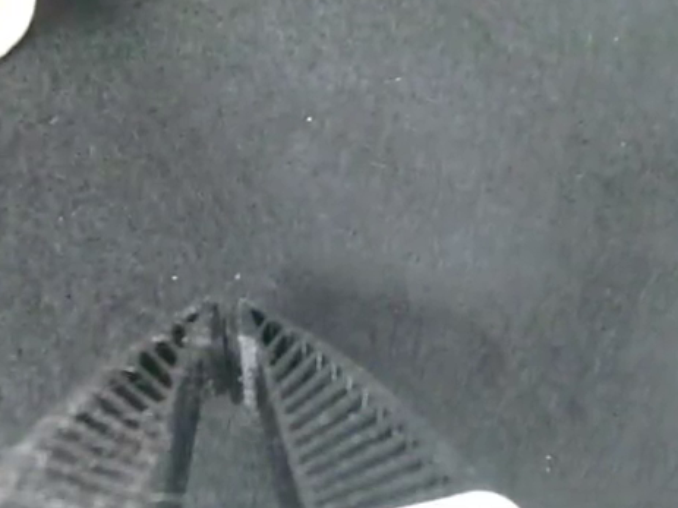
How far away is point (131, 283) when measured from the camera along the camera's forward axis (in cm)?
15.3

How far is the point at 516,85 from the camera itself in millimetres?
179

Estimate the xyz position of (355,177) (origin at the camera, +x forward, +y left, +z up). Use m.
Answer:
(0.167, -0.004, 0.019)

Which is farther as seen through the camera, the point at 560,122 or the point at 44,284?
the point at 560,122

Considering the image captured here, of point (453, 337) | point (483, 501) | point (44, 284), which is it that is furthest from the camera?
point (453, 337)

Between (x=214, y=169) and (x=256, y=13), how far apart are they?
0.136 feet

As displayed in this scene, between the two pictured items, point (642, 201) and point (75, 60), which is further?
point (642, 201)

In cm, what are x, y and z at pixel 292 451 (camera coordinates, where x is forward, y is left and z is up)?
(9.5, 0.7, -2.8)

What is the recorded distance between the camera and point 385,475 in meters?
0.091

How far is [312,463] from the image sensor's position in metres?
0.093

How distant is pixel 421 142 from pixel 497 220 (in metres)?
0.028

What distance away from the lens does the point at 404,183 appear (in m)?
0.170

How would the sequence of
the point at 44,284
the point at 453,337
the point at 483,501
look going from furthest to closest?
1. the point at 453,337
2. the point at 44,284
3. the point at 483,501

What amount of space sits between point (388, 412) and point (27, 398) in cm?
9.0

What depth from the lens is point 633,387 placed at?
18.0 cm

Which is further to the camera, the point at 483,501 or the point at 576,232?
the point at 576,232

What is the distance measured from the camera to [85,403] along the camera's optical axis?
0.099 m

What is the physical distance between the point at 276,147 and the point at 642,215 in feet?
0.324

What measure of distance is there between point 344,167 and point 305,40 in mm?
34

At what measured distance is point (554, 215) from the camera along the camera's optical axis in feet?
0.586

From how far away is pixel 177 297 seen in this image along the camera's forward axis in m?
0.155

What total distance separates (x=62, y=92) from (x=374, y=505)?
11.9cm

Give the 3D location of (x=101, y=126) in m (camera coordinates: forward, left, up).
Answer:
(0.154, 0.057, 0.030)
